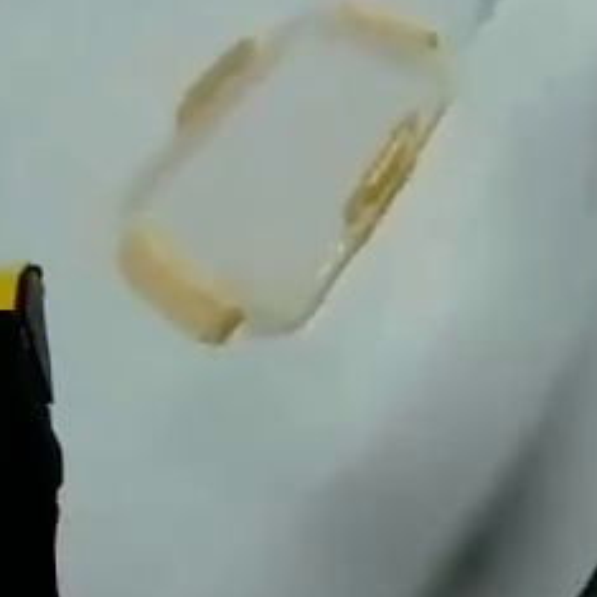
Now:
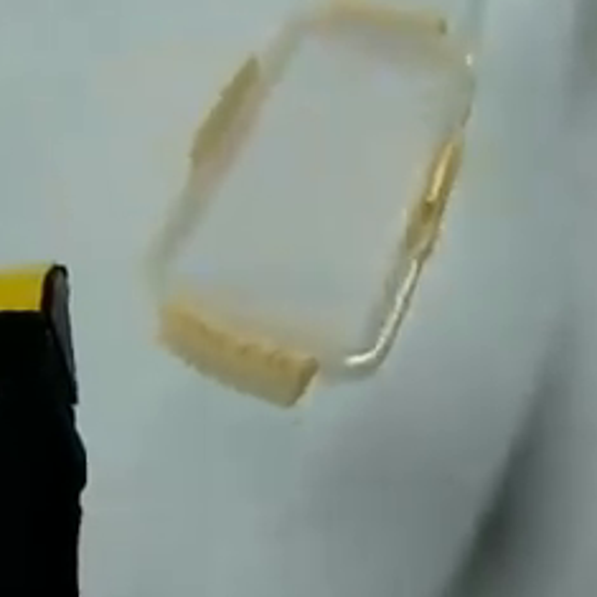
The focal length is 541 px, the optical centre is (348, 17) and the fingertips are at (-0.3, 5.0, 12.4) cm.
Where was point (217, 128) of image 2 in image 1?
[202, 95]
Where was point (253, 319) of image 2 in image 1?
[195, 264]
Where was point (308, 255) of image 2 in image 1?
[259, 218]
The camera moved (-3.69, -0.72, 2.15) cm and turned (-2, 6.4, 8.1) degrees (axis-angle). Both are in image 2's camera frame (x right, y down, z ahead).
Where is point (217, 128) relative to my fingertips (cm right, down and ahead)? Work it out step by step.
Same point in image 1: (202, 95)
Lens distortion: small
Corrected for the turn = (202, 95) rotated by (2, -6.4, -8.1) degrees = (148, 103)
Shift in x = 148 - 217 = -69 px
Pixels from centre = 148 - 348 = -200 px
Depth = (focal length · move right - pixels from centre · move ahead) / shift = (541 · (-3.69) - (-200) · 2.15) / (-69) = (-1996.29 - (-430)) / (-69) = -1566.29 / (-69) = 22.7 cm
Right of the camera ≈ -5.7 cm
Down from the camera ≈ 4.8 cm
Offset = (right, down, depth) - fingertips = (-5.7, 4.8, 22.7) - (-0.3, 5.0, 12.4) = (-5.4, -0.2, 10.3) cm
Would the fingertips close on that exact spot? no
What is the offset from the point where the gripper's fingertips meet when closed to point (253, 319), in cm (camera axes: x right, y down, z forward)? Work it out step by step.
Same point in image 1: (195, 264)
Lens distortion: noticeable, but triangulation still works here
Corrected for the turn = (195, 264) rotated by (2, -6.4, -8.1) degrees = (167, 273)
Shift in x = 167 - 253 = -86 px
Pixels from centre = 167 - 348 = -181 px
Depth = (focal length · move right - pixels from centre · move ahead) / shift = (541 · (-3.69) - (-181) · 2.15) / (-86) = (-1996.29 - (-389.15)) / (-86) = -1607.14 / (-86) = 18.7 cm
Right of the camera ≈ -3.7 cm
Down from the camera ≈ 11.9 cm
Offset = (right, down, depth) - fingertips = (-3.7, 11.9, 18.7) - (-0.3, 5.0, 12.4) = (-3.4, 6.9, 6.3) cm
Would the fingertips close on that exact spot? no
